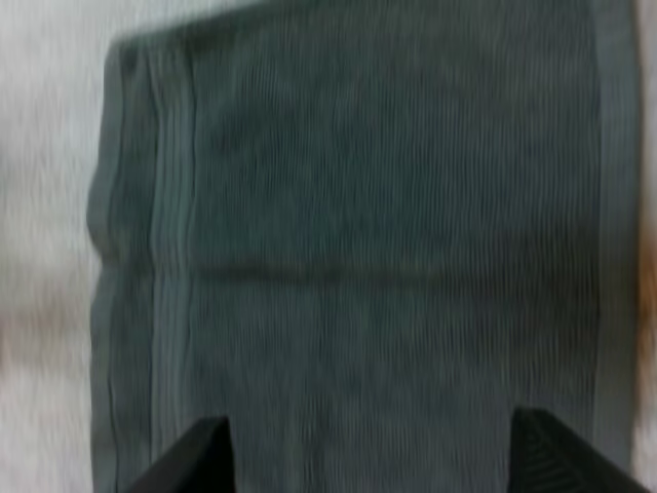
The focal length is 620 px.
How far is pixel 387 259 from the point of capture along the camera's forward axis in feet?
0.923

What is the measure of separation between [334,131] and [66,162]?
0.189 metres

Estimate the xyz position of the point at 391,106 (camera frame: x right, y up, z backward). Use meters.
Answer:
(0.025, 0.067, -0.280)

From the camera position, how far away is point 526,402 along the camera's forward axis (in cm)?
25.6

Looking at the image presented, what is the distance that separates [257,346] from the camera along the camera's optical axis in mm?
319

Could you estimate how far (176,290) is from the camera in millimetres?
348

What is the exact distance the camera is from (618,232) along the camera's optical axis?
0.785ft

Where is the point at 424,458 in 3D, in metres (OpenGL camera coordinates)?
(0.039, -0.090, -0.278)

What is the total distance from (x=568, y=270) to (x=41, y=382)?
1.080 feet

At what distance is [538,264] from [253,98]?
163 mm

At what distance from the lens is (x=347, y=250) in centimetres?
29.2

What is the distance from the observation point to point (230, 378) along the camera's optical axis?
0.328 metres

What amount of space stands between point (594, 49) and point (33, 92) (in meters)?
0.332

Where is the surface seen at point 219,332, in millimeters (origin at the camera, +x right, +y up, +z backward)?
(-62, -40, -333)

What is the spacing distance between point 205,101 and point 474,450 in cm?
22.0

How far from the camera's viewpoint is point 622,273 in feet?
0.784

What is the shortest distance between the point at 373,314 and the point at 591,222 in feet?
0.329

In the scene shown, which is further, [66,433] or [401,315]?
[66,433]

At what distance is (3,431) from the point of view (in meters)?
0.424

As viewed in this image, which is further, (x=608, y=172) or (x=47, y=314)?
(x=47, y=314)

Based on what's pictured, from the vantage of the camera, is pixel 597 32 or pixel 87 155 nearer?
pixel 597 32
